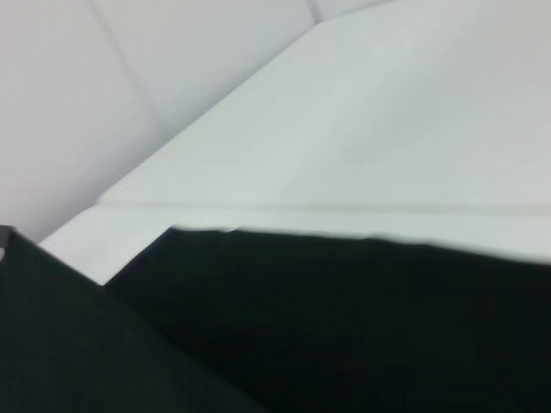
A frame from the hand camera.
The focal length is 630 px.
| the spot at 55,221 distance from viewpoint | 96.8 cm |
| the spot at 200,335 camera depth | 50.1 cm |
| camera range to the spot at 235,133 | 90.6 cm |
| the spot at 176,237 distance from lens | 68.4 cm |
| the spot at 444,344 camera range | 37.6 cm |
